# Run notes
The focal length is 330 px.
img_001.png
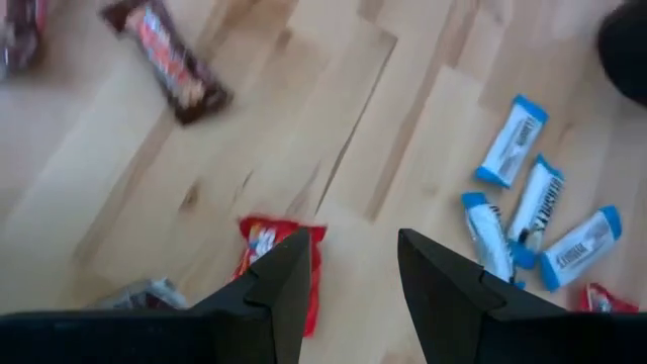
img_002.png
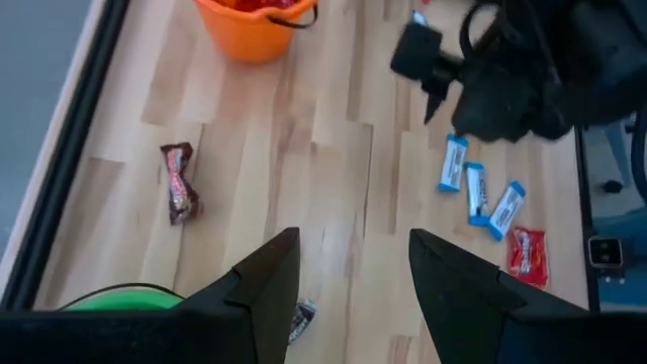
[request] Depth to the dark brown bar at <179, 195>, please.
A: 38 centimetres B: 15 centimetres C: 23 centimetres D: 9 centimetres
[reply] A
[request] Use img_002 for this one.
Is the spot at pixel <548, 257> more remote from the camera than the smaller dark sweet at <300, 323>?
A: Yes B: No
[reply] A
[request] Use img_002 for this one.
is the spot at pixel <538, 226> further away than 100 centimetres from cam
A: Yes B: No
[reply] B
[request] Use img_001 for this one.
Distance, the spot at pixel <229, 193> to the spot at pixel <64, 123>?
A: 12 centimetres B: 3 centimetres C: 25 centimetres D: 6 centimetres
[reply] A
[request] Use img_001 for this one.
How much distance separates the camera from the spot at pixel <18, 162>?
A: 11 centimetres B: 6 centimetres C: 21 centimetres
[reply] C
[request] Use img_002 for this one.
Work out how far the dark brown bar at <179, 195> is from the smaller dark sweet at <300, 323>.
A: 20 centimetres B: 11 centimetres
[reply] A
